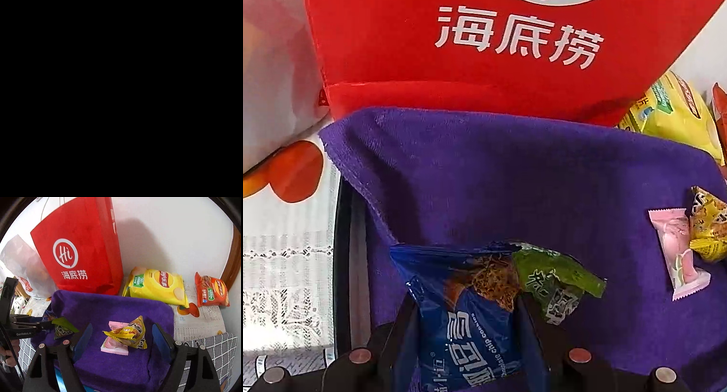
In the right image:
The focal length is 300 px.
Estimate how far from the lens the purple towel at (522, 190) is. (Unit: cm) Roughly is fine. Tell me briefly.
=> From the lens, the purple towel at (522, 190) is about 20 cm away.
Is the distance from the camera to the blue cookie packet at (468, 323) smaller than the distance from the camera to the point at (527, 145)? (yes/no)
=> Yes.
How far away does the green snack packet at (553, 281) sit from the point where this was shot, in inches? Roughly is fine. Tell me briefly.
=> Looking through the camera, the green snack packet at (553, 281) is about 5 in away.
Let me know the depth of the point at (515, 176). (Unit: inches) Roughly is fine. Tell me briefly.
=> The point at (515, 176) sits 8 in from the camera.
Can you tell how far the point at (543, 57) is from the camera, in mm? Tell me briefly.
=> The point at (543, 57) lies at roughly 160 mm from the camera.
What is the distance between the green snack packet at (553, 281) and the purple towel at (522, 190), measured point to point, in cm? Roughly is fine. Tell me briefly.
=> From the green snack packet at (553, 281) to the purple towel at (522, 190) it is 8 cm.
